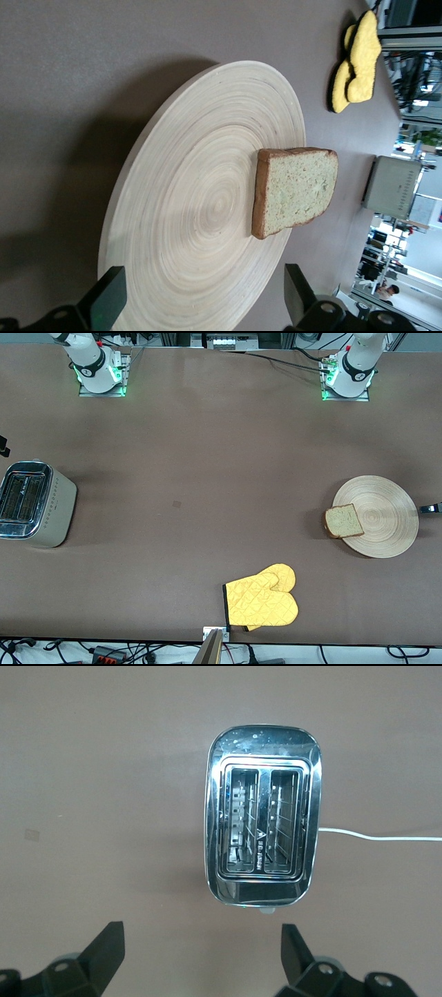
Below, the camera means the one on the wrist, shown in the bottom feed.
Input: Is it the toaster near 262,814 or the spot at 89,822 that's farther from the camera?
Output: The spot at 89,822 lies farther out.
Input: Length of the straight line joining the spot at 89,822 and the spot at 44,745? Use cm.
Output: My estimate is 17.1 cm.
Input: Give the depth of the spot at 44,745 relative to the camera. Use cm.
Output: I'd estimate 51.7 cm.
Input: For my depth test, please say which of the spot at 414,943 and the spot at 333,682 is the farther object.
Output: That's the spot at 414,943.
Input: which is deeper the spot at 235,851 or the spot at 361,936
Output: Looks like the spot at 361,936.
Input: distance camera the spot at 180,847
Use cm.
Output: Depth: 54.9 cm.
